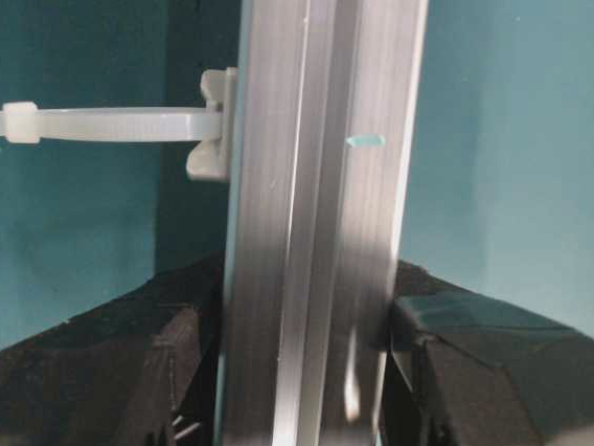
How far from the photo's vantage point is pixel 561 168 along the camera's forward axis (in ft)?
0.505

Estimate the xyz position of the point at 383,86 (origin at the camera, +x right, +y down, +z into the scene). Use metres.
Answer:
(0.014, -0.022, 0.108)

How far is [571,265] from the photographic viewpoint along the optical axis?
0.158m

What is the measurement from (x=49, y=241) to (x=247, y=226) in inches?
2.55

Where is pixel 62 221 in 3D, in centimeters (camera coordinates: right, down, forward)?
(-5.4, 0.0, 15.2)

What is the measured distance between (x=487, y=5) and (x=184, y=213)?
0.271 feet

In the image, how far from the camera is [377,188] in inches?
4.33

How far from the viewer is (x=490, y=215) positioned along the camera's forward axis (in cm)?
15.5

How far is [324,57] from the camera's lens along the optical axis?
4.23 inches

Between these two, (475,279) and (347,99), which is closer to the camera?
(347,99)

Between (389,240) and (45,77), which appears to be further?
(45,77)

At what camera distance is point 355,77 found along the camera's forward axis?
107 millimetres

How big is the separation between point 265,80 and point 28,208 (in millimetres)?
74

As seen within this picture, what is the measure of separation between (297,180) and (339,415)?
0.136 ft

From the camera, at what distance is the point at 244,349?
112 millimetres

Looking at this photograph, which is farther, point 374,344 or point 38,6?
point 38,6

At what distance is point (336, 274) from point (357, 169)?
0.018 m

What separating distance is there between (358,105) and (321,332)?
3.8 cm

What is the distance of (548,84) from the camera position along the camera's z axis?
0.494ft

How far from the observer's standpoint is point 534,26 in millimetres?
149

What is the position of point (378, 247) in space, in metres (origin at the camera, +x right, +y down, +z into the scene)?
(0.014, 0.004, 0.111)
